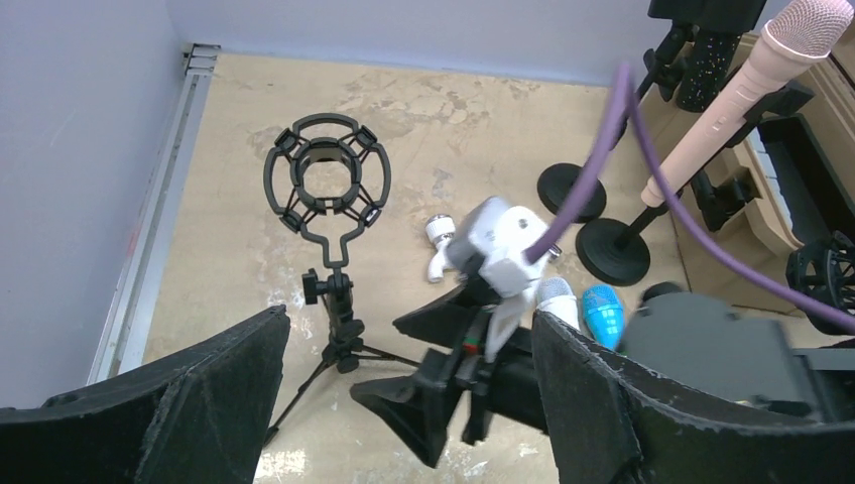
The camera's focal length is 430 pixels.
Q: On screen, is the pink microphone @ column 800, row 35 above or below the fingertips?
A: above
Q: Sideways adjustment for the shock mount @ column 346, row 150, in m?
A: left 0.058
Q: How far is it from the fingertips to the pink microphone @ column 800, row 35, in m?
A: 0.370
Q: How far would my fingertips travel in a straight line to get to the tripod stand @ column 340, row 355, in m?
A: 0.296
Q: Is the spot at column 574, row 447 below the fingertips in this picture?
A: yes
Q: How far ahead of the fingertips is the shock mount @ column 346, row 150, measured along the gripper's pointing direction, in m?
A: 0.193
